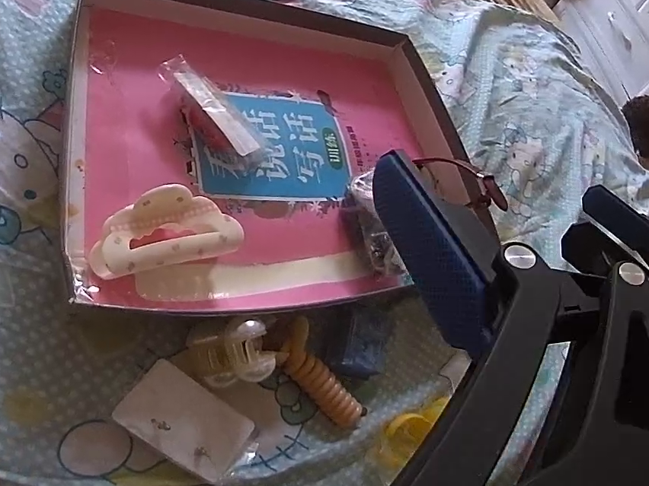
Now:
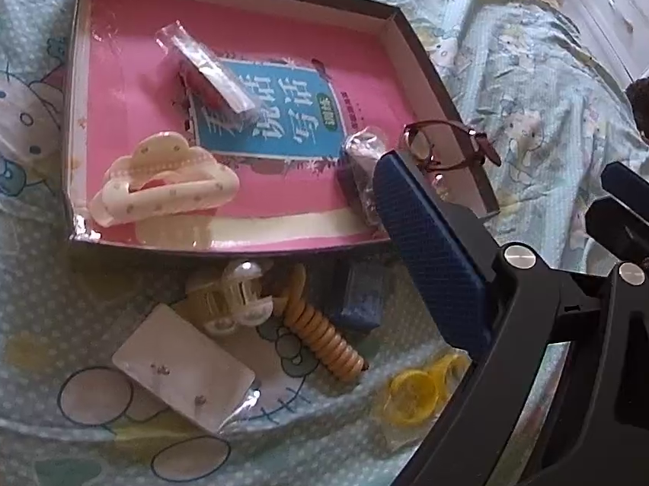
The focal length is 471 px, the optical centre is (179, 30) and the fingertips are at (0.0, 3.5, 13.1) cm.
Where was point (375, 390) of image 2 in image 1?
[371, 434]
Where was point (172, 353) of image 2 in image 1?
[172, 407]
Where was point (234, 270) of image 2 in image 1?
[238, 328]
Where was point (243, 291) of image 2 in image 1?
[246, 350]
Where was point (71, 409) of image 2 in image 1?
[70, 461]
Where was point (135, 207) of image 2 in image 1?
[136, 263]
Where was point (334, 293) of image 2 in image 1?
[335, 341]
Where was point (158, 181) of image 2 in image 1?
[160, 233]
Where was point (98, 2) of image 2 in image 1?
[97, 29]
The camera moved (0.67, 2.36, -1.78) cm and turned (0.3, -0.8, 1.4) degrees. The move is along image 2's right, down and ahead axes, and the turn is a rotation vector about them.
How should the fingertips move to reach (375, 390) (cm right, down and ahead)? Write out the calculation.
In image 1: (371, 434)
Lens distortion: too large to triangulate
Estimated depth ≈ 18.4 cm
Right of the camera ≈ 10.8 cm
Down from the camera ≈ 19.8 cm
From the fingertips = (right, down, depth) − fingertips = (10.8, 19.8, 18.4) − (0.0, 3.5, 13.1) = (10.8, 16.3, 5.3) cm
Between the fingers? no
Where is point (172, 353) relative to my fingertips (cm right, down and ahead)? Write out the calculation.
In image 1: (172, 407)
Lens distortion: too large to triangulate
Estimated depth ≈ 17.8 cm
Right of the camera ≈ -0.3 cm
Down from the camera ≈ 14.8 cm
From the fingertips = (right, down, depth) − fingertips = (-0.3, 14.8, 17.8) − (0.0, 3.5, 13.1) = (-0.3, 11.3, 4.7) cm
Between the fingers? no
